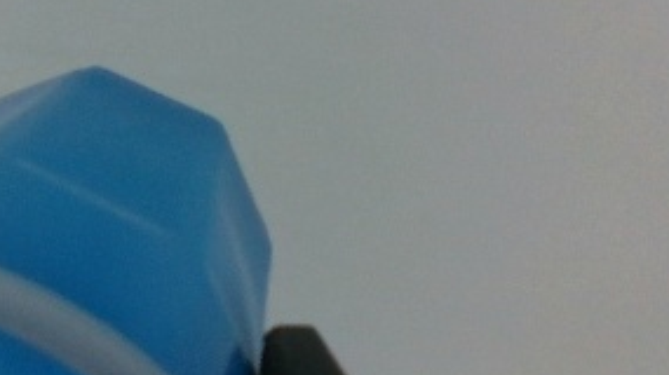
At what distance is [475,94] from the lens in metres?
0.24

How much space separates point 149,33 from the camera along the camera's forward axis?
23.3 centimetres

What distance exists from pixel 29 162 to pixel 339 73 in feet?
0.23

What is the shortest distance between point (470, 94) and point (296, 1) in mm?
44

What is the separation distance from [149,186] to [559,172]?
92 millimetres

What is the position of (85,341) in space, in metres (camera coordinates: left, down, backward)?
(0.034, 0.022, -0.145)

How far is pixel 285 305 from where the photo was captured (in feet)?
0.81

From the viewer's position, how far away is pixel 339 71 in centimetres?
23.9

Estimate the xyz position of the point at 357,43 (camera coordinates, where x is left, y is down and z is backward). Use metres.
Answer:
(-0.005, -0.032, -0.238)

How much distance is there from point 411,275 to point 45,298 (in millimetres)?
113

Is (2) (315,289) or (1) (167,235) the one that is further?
(2) (315,289)

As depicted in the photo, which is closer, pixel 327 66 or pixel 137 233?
pixel 137 233

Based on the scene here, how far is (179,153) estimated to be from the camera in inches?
9.18

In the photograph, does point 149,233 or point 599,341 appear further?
point 599,341

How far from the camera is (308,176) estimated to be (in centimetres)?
24.2

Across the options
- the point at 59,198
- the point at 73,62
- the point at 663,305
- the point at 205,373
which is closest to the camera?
the point at 205,373

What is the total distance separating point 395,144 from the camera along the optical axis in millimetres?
243

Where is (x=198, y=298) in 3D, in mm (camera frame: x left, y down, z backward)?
(28, 23, -216)

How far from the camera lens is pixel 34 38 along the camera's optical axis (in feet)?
0.76

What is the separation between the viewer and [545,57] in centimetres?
24.2

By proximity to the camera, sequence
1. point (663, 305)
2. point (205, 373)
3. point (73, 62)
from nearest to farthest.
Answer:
point (205, 373)
point (73, 62)
point (663, 305)
